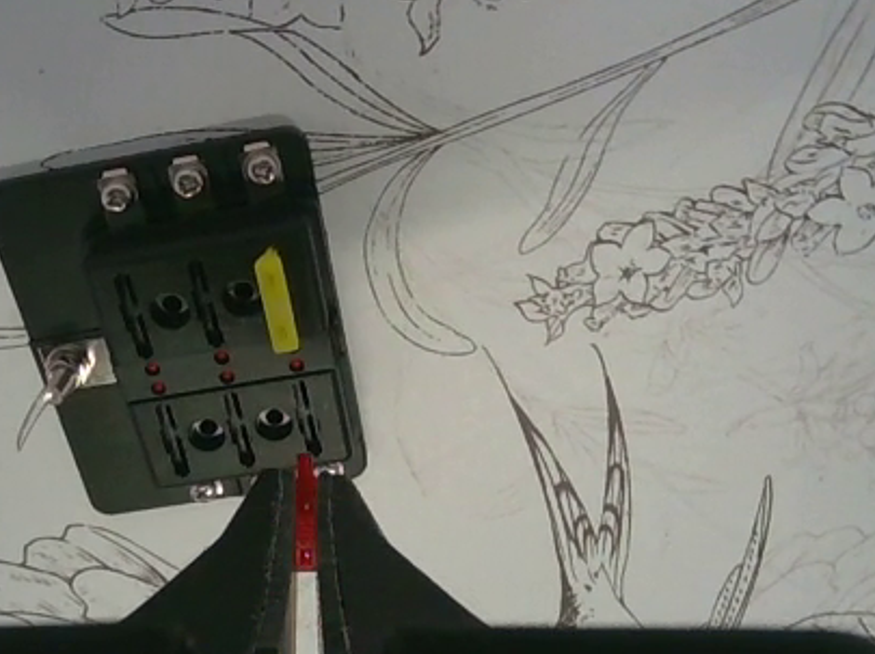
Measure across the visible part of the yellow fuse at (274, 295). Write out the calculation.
Physical span ~ 2.0 cm
Edge pixels: (265, 254), (288, 353)
Span in the image = sqrt((288 - 265)**2 + (353 - 254)**2) = 102 px
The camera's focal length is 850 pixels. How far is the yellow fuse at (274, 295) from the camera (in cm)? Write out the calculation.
Distance from the camera = focal length * physical span / span in the image = 850 * 2.0 / 102 = 16.7 cm
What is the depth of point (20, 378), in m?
0.203
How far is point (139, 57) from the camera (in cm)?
16.9
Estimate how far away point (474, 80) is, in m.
0.171
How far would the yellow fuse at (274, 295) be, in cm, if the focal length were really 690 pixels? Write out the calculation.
Distance from the camera = focal length * physical span / span in the image = 690 * 2.0 / 102 = 13.5 cm
